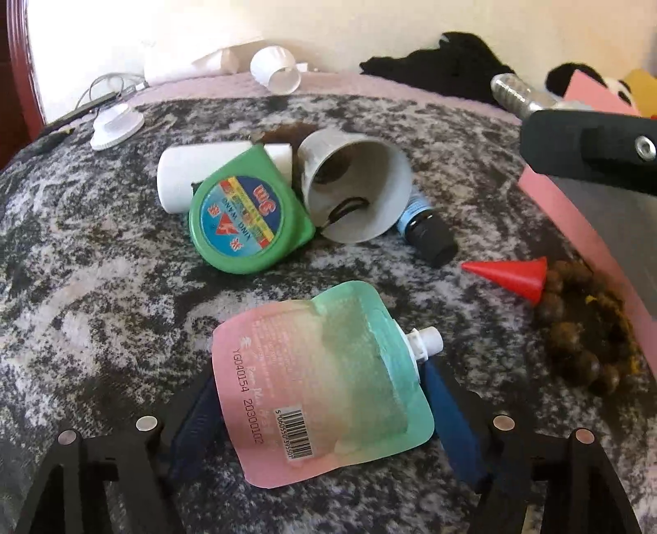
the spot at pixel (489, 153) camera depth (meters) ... 0.249
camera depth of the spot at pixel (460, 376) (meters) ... 0.110
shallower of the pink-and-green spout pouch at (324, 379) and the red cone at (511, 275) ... pink-and-green spout pouch
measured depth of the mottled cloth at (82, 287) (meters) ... 0.115
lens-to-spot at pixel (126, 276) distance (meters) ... 0.125
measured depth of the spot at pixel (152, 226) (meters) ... 0.148
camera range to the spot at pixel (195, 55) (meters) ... 0.334
